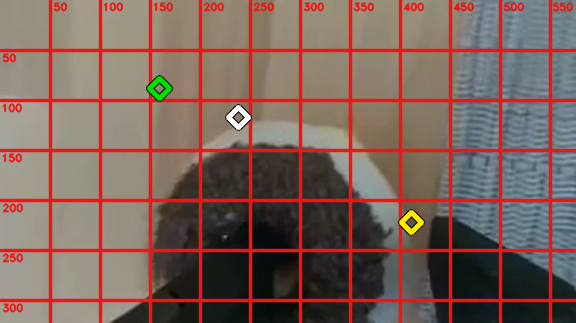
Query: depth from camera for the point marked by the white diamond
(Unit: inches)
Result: 4.5 inches
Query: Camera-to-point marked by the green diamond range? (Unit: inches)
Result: 4.6 inches
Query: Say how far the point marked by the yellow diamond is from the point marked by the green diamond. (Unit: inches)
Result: 2.3 inches
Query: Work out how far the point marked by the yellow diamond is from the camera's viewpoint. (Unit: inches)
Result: 4.2 inches
